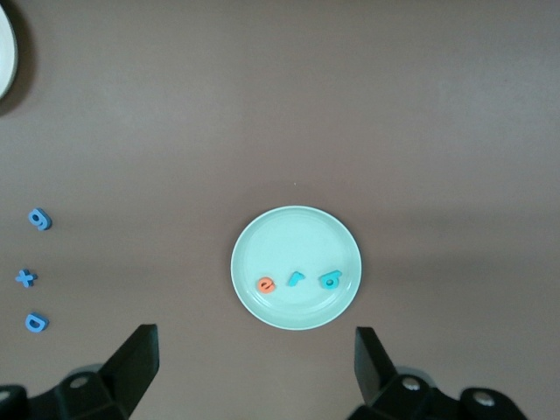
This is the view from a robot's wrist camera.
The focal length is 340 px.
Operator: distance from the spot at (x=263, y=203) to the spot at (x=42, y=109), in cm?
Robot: Looks like 36.5 cm.
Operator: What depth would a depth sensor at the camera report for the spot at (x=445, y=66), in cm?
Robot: The camera is 47.3 cm from the spot at (x=445, y=66).
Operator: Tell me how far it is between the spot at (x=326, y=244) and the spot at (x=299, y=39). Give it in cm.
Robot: I get 30.1 cm.
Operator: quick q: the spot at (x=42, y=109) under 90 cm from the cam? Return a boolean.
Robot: True
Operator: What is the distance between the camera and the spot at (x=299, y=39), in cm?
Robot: Close to 47.5 cm.
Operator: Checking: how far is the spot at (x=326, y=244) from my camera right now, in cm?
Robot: Its depth is about 52.5 cm.
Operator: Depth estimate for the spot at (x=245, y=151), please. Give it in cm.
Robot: About 50.7 cm.
